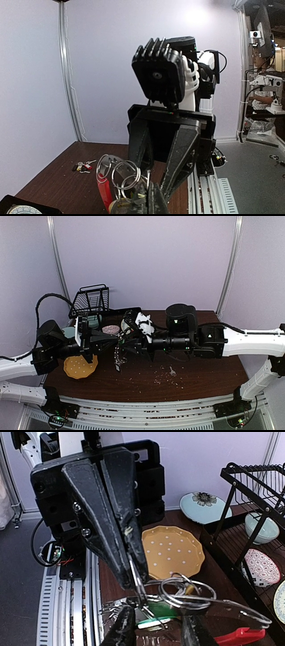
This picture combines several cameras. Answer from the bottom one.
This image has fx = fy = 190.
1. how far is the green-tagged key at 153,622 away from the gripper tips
Looks like 1.1 cm.
